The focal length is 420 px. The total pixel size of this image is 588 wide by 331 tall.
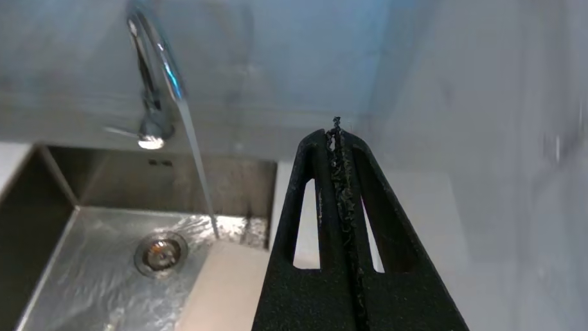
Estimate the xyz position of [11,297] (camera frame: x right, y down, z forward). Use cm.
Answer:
(-52.8, 24.7, 77.4)

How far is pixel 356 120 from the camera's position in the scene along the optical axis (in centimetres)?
88.9

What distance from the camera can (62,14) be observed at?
743 millimetres

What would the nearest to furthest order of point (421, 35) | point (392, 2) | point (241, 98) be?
1. point (421, 35)
2. point (392, 2)
3. point (241, 98)

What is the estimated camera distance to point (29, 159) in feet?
2.673

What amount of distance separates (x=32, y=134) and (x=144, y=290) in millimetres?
398

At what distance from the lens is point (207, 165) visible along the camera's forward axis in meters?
0.861

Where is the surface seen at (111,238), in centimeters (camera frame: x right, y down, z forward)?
(-41.1, 16.3, 93.4)

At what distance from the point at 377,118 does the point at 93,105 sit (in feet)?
1.972

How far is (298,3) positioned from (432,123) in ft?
1.160

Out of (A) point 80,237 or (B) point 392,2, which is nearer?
(B) point 392,2

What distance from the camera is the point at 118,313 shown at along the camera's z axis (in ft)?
2.692

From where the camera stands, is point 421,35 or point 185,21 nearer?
point 421,35

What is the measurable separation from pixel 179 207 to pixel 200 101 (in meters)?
0.253

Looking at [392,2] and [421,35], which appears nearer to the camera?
[421,35]

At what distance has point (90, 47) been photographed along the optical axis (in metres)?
0.792

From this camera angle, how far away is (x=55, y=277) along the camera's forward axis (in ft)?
2.834

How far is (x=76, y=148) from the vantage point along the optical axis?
0.844m

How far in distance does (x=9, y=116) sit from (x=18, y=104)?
0.106 ft

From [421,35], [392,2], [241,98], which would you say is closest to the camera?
[421,35]

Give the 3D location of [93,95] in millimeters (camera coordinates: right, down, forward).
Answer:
(-424, -148, 872)

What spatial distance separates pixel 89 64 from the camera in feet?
2.684

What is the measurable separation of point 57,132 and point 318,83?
0.551 metres
